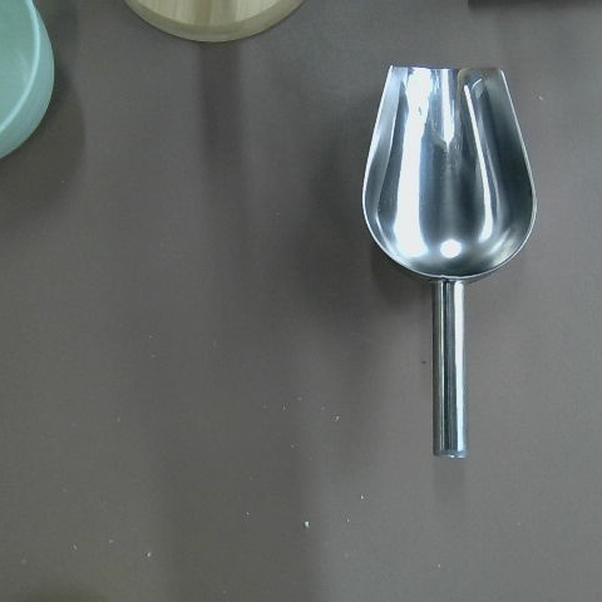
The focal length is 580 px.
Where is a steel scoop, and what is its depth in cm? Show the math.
Pixel: (450, 226)
Endpoints: (449, 69), (449, 457)
Size in pixels = 457 - 69 = 388 px
True size ~ 23.4 cm
Distance = focal length * true size / size in pixels = 580 * 23.4 / 388 = 35.0 cm
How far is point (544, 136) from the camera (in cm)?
37.0
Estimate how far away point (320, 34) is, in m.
0.378
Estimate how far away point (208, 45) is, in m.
0.378
